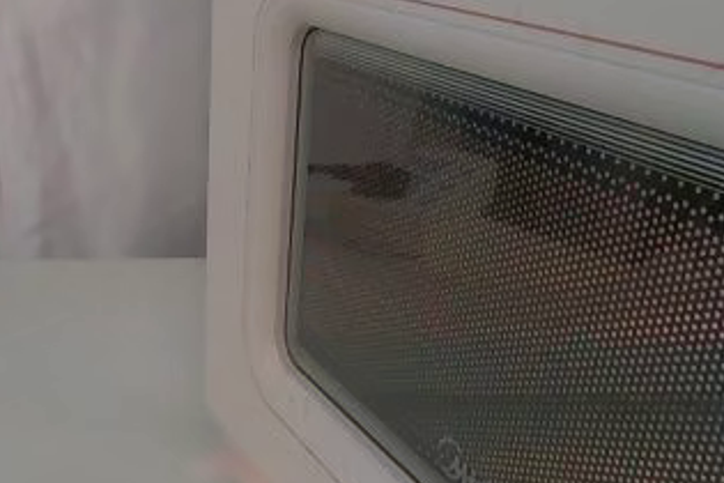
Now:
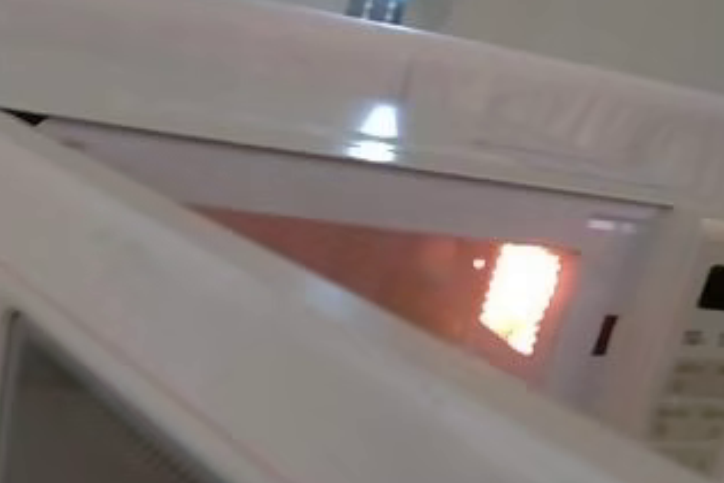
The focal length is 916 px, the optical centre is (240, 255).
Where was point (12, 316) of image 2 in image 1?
[304, 35]
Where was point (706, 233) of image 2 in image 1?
out of view
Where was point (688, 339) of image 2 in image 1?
out of view
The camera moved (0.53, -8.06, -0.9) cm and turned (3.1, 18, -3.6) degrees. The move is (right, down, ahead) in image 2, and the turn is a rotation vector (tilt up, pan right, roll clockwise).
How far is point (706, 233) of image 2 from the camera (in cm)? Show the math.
In image 1: out of view, so can't triangulate
Depth by eye ≈ 44.0 cm
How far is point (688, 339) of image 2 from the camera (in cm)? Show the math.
In image 1: out of view, so can't triangulate
Depth by eye ≈ 46.0 cm
